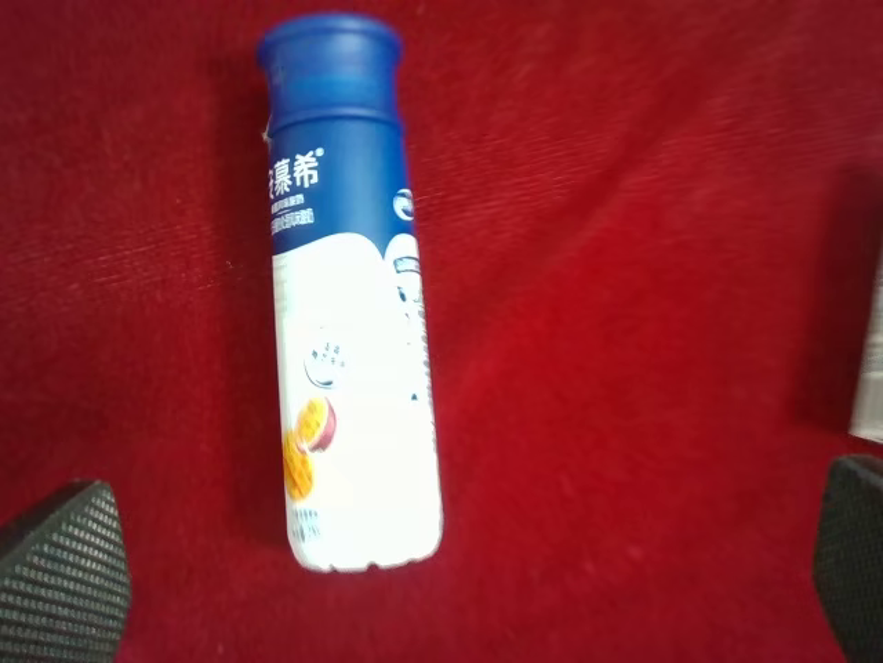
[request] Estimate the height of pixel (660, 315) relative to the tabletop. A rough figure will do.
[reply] Approx. 0.00m
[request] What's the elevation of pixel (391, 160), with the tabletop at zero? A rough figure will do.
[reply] Approx. 0.04m
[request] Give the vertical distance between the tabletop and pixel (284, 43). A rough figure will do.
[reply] Approx. 0.04m
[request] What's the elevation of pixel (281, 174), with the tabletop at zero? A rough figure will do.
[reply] Approx. 0.04m
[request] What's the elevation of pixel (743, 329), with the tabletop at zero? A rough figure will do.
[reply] Approx. 0.00m
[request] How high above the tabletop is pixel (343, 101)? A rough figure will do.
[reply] Approx. 0.04m
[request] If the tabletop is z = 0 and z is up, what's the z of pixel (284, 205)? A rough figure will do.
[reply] Approx. 0.04m
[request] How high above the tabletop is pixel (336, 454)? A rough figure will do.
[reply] Approx. 0.05m
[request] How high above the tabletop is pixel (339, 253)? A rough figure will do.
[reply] Approx. 0.04m
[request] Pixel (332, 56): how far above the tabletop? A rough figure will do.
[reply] Approx. 0.04m
